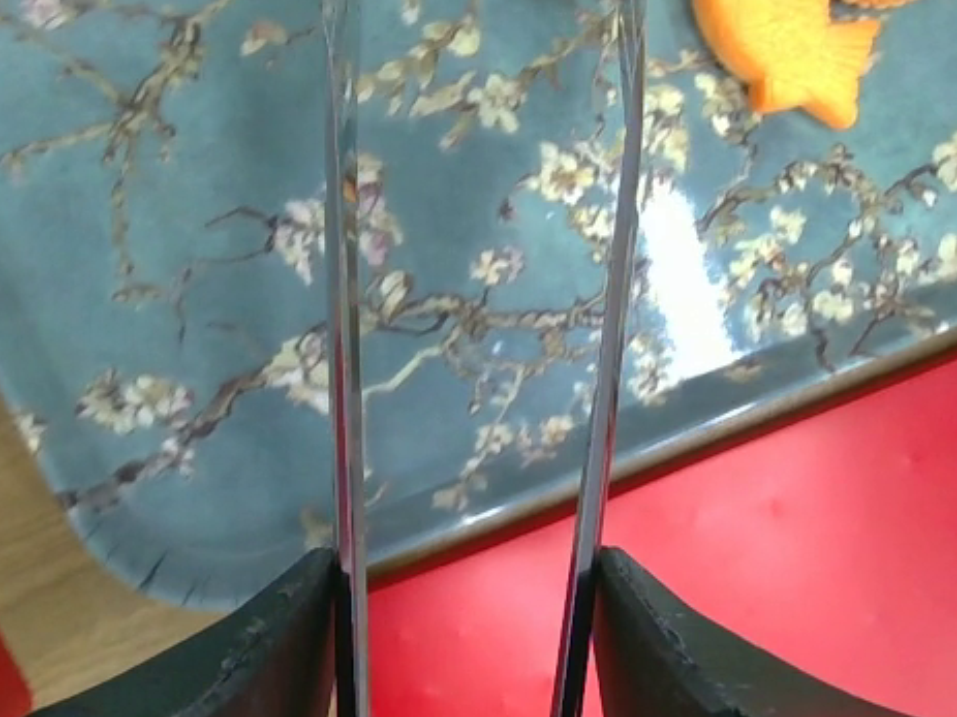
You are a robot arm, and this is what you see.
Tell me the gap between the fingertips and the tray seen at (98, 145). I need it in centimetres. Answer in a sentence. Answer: Measured from the fingertips, the tray seen at (98, 145) is 16.7 cm away.
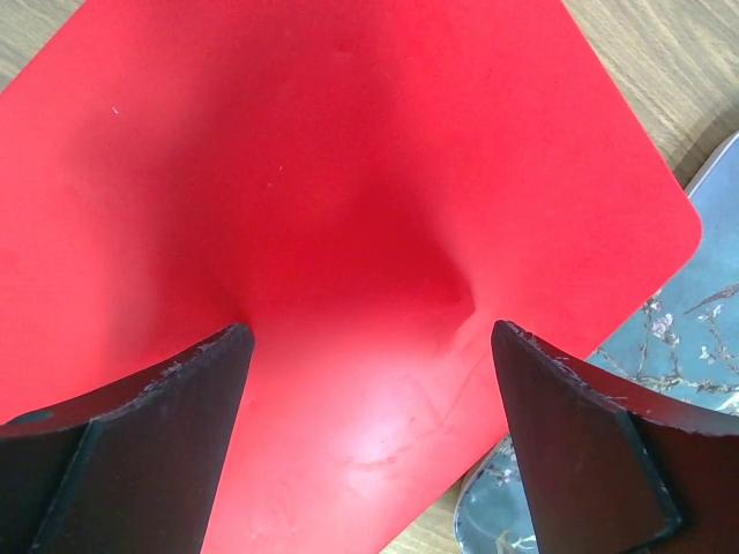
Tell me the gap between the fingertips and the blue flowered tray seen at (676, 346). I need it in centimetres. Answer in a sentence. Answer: Measured from the fingertips, the blue flowered tray seen at (676, 346) is 21.4 cm away.
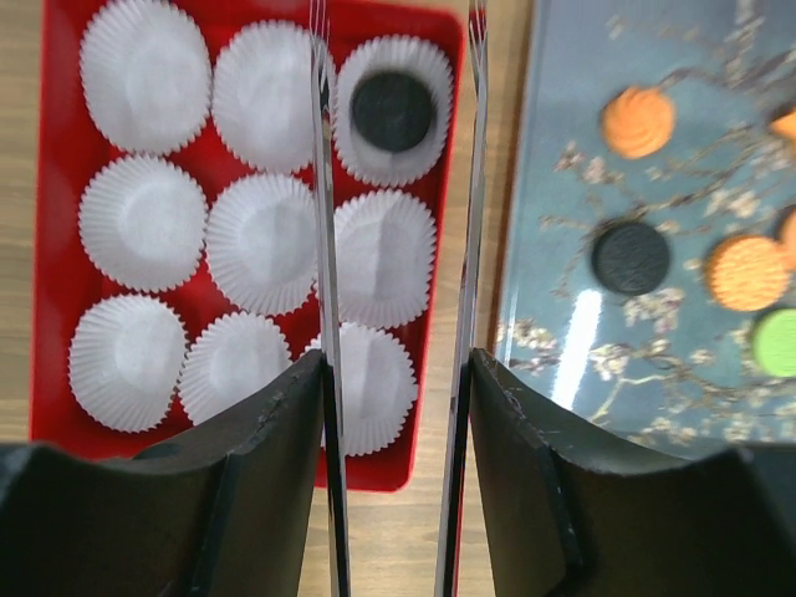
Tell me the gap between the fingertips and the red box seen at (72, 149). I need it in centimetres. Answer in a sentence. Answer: Measured from the fingertips, the red box seen at (72, 149) is 22.3 cm away.
